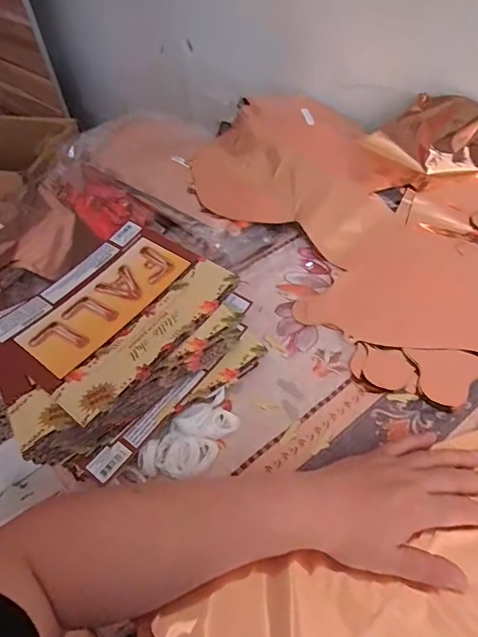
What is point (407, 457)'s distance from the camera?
0.354m

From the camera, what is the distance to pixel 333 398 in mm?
413

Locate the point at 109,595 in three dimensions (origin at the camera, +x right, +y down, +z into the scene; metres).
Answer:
(-0.086, 0.185, 0.291)

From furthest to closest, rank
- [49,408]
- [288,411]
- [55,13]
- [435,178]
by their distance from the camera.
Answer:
[55,13]
[435,178]
[288,411]
[49,408]

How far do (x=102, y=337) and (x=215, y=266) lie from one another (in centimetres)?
13.0

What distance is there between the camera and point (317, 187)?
0.553m

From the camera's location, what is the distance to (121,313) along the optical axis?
0.422 meters

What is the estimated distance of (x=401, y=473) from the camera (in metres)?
0.339

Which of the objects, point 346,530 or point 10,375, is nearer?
point 346,530

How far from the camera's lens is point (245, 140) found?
0.593 m

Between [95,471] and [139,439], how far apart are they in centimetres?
4.3

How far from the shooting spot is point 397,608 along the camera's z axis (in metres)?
0.308

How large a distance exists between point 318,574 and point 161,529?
0.123 m

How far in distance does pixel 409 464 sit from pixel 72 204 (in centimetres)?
49.4

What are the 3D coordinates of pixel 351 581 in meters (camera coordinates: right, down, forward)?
(0.083, 0.194, 0.321)

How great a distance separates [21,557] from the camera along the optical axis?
0.947ft

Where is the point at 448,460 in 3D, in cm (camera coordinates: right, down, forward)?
(16.9, 11.5, 35.1)

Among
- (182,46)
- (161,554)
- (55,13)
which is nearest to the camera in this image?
(161,554)

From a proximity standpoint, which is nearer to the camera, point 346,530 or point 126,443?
point 346,530

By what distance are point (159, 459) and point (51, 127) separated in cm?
93.1

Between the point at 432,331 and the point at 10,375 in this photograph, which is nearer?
the point at 10,375

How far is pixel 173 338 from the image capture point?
0.401 meters

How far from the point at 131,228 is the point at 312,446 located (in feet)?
0.992
